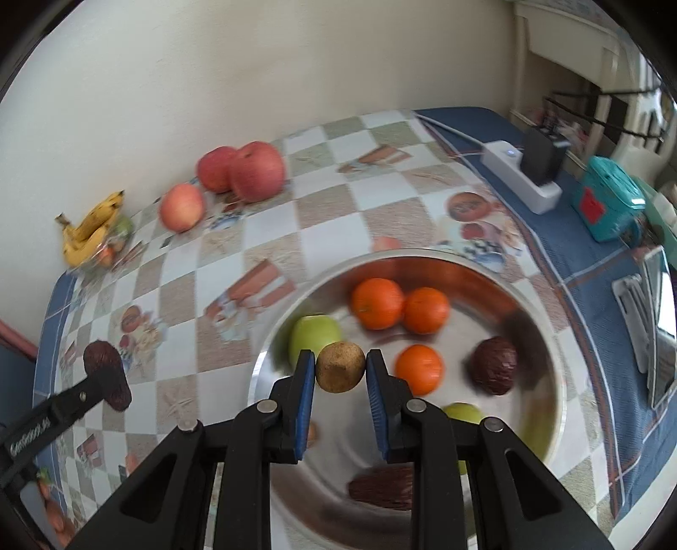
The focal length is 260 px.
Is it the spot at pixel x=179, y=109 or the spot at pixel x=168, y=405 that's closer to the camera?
The spot at pixel x=168, y=405 is the nearer one.
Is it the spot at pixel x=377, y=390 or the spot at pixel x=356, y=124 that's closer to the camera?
The spot at pixel x=377, y=390 is the nearer one.
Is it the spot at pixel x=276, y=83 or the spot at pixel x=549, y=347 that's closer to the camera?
The spot at pixel x=549, y=347 is the nearer one.
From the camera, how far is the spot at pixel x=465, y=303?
That's 194 mm.
